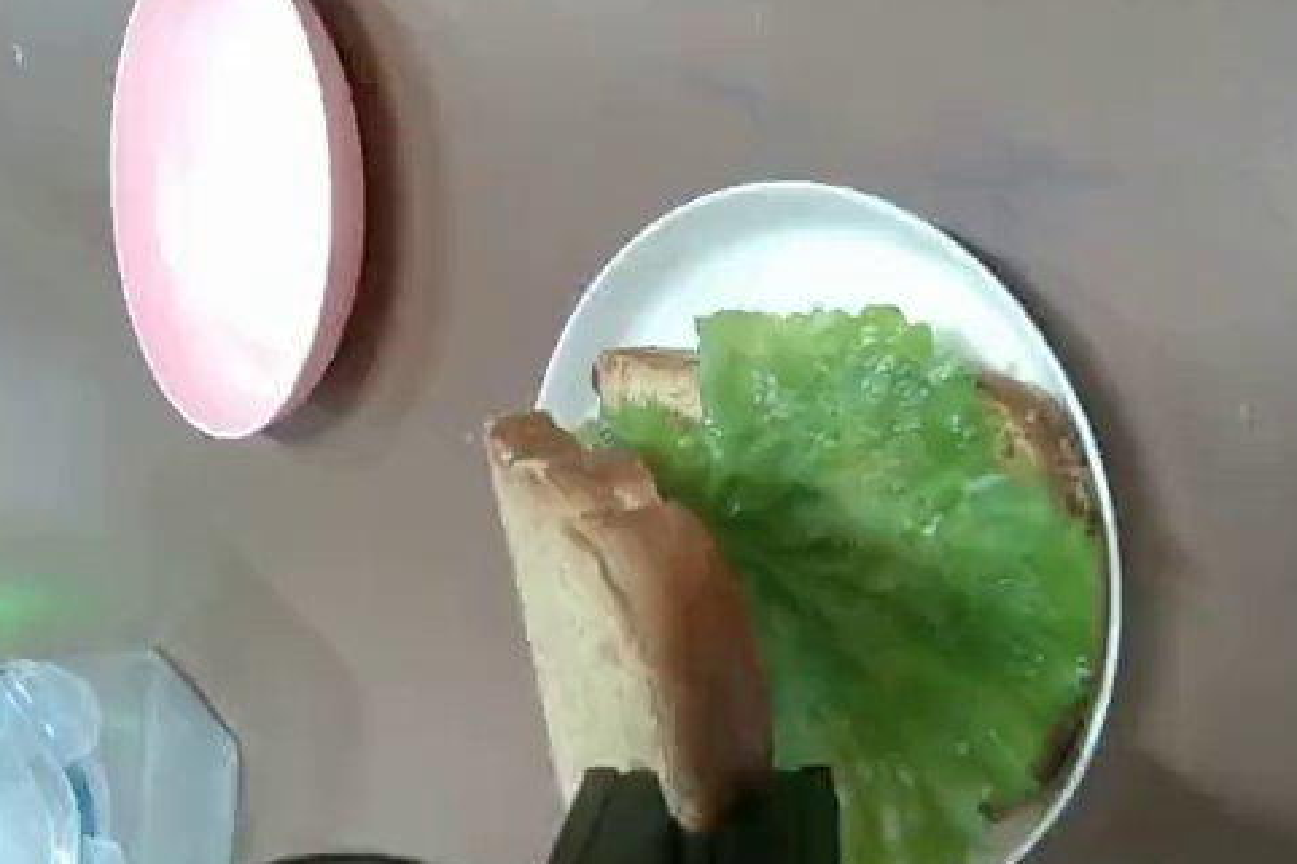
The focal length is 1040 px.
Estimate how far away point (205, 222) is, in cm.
47.0
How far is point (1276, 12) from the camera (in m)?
0.194
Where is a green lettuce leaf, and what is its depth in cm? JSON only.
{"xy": [889, 542], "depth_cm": 21.8}
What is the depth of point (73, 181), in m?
0.585
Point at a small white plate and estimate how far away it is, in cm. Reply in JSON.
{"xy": [717, 246], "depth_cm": 27.0}
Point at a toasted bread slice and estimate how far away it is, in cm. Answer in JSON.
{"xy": [1031, 418], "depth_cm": 21.4}
